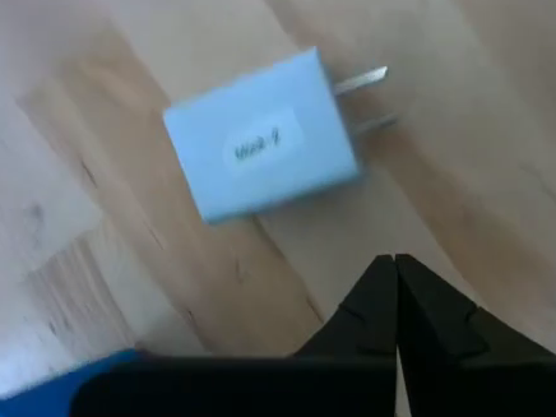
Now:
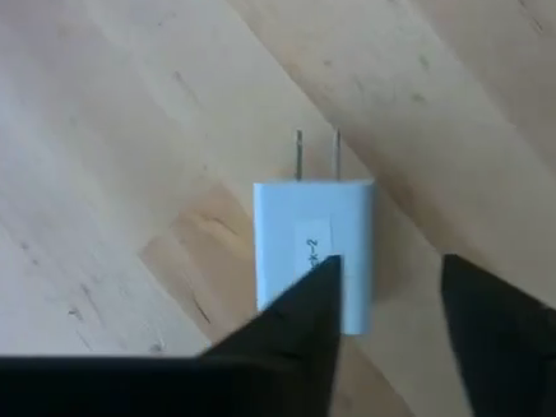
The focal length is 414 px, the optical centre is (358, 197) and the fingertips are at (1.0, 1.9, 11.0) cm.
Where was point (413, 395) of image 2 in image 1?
[314, 276]
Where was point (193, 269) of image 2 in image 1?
[79, 122]
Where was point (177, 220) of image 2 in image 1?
[64, 65]
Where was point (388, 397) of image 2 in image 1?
[287, 276]
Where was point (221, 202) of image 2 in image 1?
[112, 46]
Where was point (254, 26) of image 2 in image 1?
out of view
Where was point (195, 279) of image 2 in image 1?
[81, 133]
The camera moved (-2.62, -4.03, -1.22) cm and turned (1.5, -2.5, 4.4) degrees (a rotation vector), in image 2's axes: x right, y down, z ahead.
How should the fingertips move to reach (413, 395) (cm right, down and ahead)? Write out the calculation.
Same point in image 1: (314, 276)
Lens distortion: small
With the camera's turn undone = (314, 276) rotated by (-1.5, 2.5, -4.4) degrees = (339, 289)
Parallax in y = 289 − 395 = -106 px
Pixels from centre = 289 − 197 = 92 px
Depth = (focal length × move down − pixels from centre × move ahead) ÷ parallax = (414 × (-4.03) − 92 × (-1.22)) ÷ (-106) = (-1668.42 − (-112.24)) ÷ (-106) = -1556.18 ÷ (-106) = 14.7 cm
Right of the camera = (x − centre x) × depth ÷ focal length = (413 − 358) × 14.7 ÷ 414 = 2.0 cm
Down from the camera = (y − centre y) × depth ÷ focal length = (395 − 197) × 14.7 ÷ 414 = 7.0 cm
Offset = (right, down, depth) − fingertips = (2.0, 7.0, 14.7) − (1.0, 1.9, 11.0) = (1.0, 5.1, 3.7) cm
Between the fingers? no
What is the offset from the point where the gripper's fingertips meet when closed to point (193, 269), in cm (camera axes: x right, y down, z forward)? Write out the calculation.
Same point in image 1: (79, 122)
Lens distortion: small
With the camera's turn undone = (79, 122) rotated by (-1.5, 2.5, -4.4) degrees = (101, 155)
Parallax in y = 155 − 269 = -114 px
Pixels from centre = 155 − 197 = -42 px
Depth = (focal length × move down − pixels from centre × move ahead) ÷ parallax = (414 × (-4.03) − (-42) × (-1.22)) ÷ (-114) = (-1668.42 − 51.24) ÷ (-114) = -1719.66 ÷ (-114) = 15.1 cm
Right of the camera = (x − centre x) × depth ÷ focal length = (193 − 358) × 15.1 ÷ 414 = -6.0 cm
Down from the camera = (y − centre y) × depth ÷ focal length = (269 − 197) × 15.1 ÷ 414 = 2.6 cm
Offset = (right, down, depth) − fingertips = (-6.0, 2.6, 15.1) − (1.0, 1.9, 11.0) = (-7.0, 0.7, 4.1) cm
Between the fingers? no
